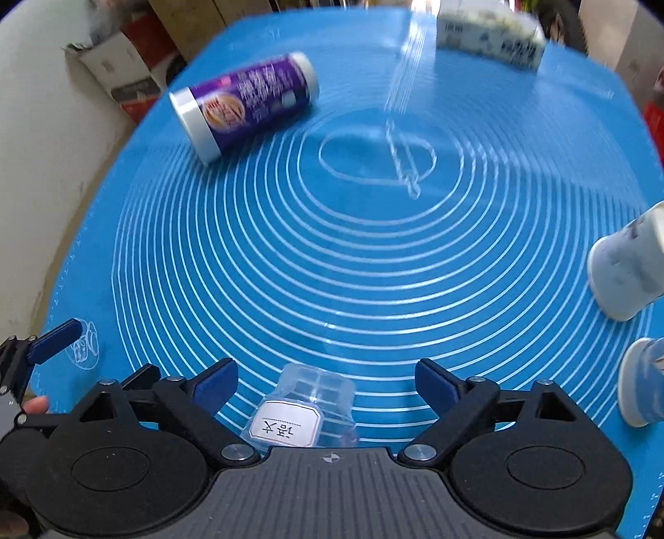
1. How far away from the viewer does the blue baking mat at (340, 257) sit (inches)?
approx. 8.7 inches
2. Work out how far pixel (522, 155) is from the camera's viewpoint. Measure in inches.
approx. 8.6 inches
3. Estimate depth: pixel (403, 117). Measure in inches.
approx. 9.9 inches
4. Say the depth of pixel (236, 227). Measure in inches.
approx. 9.7 inches
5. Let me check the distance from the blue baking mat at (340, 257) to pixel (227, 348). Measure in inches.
approx. 4.2 inches
